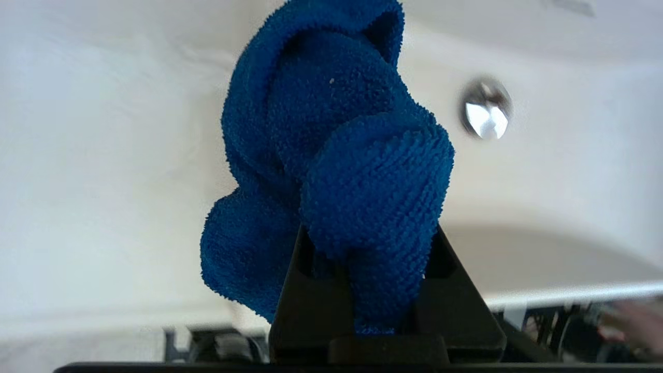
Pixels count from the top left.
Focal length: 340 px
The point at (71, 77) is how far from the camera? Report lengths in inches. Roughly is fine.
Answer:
approximately 10 in
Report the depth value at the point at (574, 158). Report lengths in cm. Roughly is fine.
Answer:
approximately 51 cm
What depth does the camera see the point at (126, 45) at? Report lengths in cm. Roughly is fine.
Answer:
approximately 26 cm
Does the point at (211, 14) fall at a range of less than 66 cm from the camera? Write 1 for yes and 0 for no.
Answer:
1
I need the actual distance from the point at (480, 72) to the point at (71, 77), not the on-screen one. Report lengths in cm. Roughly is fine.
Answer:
approximately 45 cm
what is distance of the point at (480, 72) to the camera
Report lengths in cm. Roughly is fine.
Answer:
approximately 45 cm
